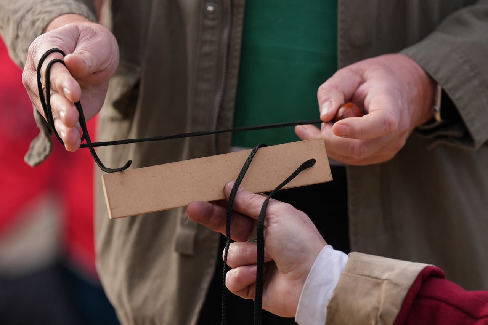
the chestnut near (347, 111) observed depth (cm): 71
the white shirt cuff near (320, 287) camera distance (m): 0.63
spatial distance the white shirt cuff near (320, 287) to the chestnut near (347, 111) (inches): 7
